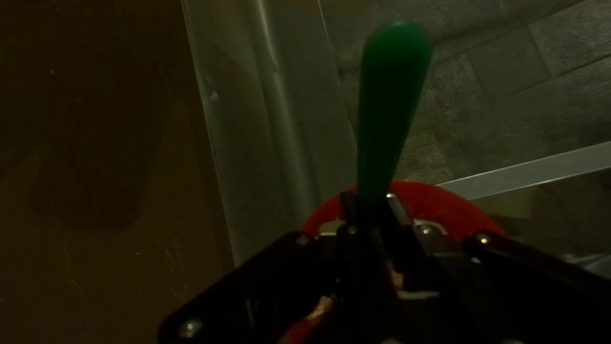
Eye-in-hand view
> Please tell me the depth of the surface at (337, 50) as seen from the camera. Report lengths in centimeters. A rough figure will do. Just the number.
102
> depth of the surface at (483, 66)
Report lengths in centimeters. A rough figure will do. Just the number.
94
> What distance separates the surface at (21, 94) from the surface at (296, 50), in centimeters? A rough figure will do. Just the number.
19
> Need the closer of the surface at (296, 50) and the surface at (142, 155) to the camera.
surface at (296, 50)
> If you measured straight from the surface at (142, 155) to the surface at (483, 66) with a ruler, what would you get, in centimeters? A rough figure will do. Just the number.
92
